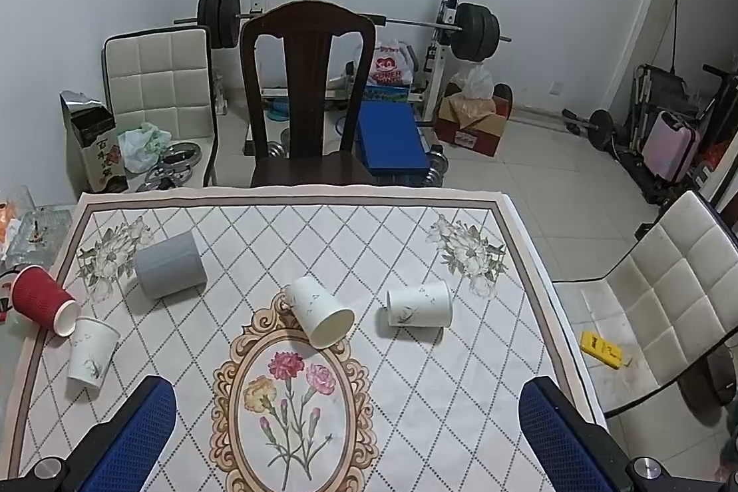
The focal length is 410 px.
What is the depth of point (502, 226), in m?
0.790
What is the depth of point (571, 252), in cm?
180.7
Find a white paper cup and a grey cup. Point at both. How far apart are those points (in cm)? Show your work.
White paper cup: pixel (326, 321), depth ~ 54.6 cm
Grey cup: pixel (168, 267), depth ~ 56.6 cm
Gap in the image plane ~ 24.7 cm
Depth gap = 56.6 - 54.6 = 2.0 cm
Straight-line distance = sqrt(gap in the image plane**2 + depth gap**2) = sqrt(24.7**2 + 2.0**2) = 24.8 cm
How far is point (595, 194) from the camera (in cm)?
218.3
